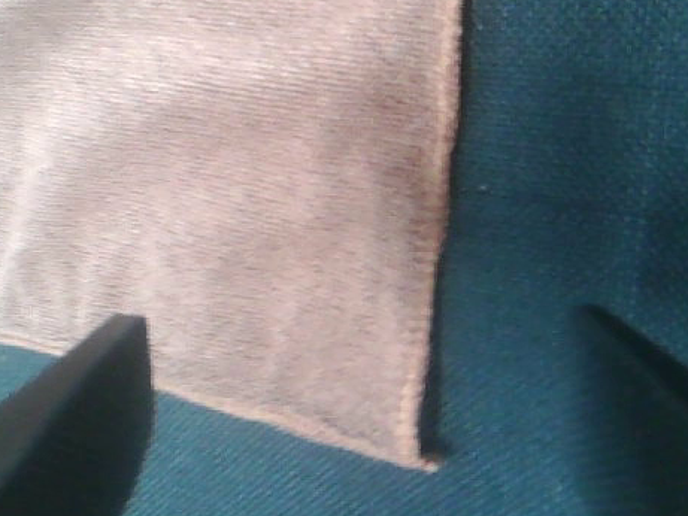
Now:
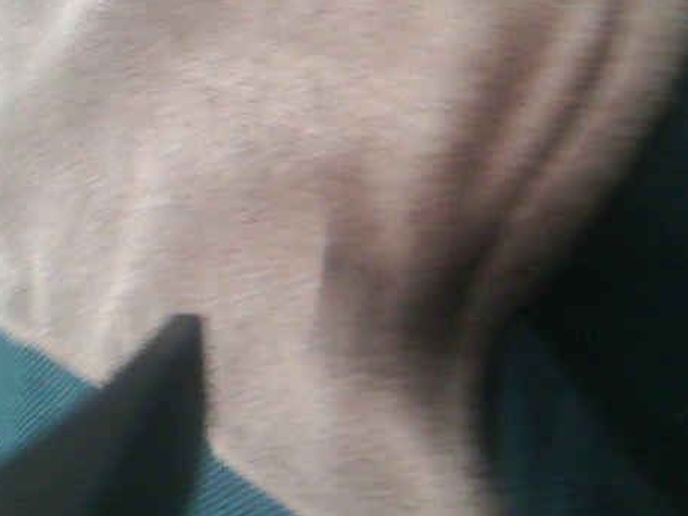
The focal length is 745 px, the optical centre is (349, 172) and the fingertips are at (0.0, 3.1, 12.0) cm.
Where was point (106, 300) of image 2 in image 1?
[0, 265]
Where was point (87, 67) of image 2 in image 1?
out of view
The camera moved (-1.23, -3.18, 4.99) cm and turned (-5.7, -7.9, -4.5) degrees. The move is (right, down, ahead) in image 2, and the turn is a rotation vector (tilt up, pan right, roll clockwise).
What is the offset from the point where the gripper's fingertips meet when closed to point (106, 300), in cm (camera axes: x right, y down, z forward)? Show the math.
In image 1: (0, 265)
Lens distortion: small
Corrected for the turn = (0, 265) rotated by (5.7, 7.9, 4.5) degrees = (117, 165)
Parallax in y = 165 − 300 = -135 px
Pixels from centre = 165 − 172 = -7 px
Depth = (focal length × move down − pixels from centre × move ahead) ÷ parallax = (745 × (-3.18) − (-7) × 4.99) ÷ (-135) = (-2369.1 − (-34.93)) ÷ (-135) = -2334.17 ÷ (-135) = 17.3 cm
Right of the camera = (x − centre x) × depth ÷ focal length = (106 − 349) × 17.3 ÷ 745 = -5.6 cm
Down from the camera = (y − centre y) × depth ÷ focal length = (300 − 172) × 17.3 ÷ 745 = 3.0 cm
From the fingertips = (right, down, depth) − fingertips = (-5.6, 3.0, 17.3) − (0.0, 3.1, 12.0) = (-5.6, -0.1, 5.3) cm
Between the fingers? no
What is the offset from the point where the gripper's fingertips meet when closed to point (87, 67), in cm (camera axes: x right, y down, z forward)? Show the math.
In image 1: out of view, so can't triangulate
Depth by eye ≈ 15.5 cm
Right of the camera = (x − centre x) × depth ÷ focal length = (87 − 349) × 15.5 ÷ 745 = -5.5 cm
Down from the camera = (y − centre y) × depth ÷ focal length = (67 − 172) × 15.5 ÷ 745 = -2.2 cm
From the fingertips = (right, down, depth) − fingertips = (-5.5, -2.2, 15.5) − (0.0, 3.1, 12.0) = (-5.5, -5.3, 3.5) cm
Between the fingers? no
